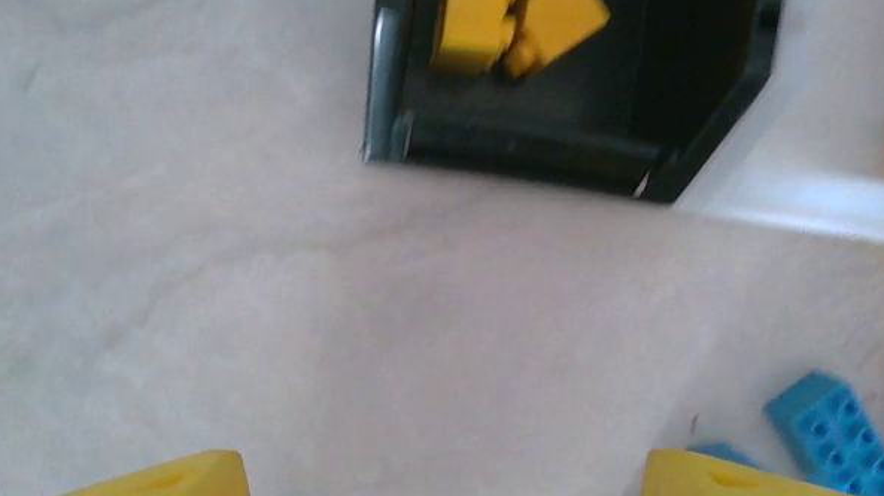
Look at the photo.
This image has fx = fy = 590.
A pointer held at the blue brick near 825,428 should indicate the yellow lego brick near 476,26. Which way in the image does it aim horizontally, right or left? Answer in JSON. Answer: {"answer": "left"}
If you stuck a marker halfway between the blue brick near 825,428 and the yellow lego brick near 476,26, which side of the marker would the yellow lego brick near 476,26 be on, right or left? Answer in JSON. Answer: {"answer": "left"}
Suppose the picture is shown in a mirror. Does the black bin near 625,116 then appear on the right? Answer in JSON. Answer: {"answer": "no"}
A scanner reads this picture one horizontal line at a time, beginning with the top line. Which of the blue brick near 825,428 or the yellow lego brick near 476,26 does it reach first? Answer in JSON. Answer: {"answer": "the yellow lego brick"}
